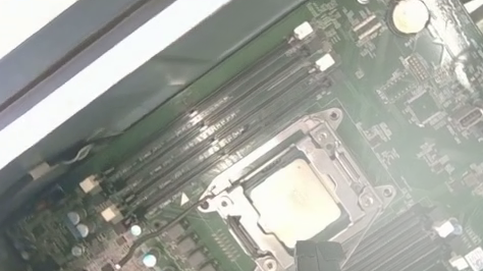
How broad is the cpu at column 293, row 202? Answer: ~0.045 meters
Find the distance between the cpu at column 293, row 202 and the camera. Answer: ~0.238 meters
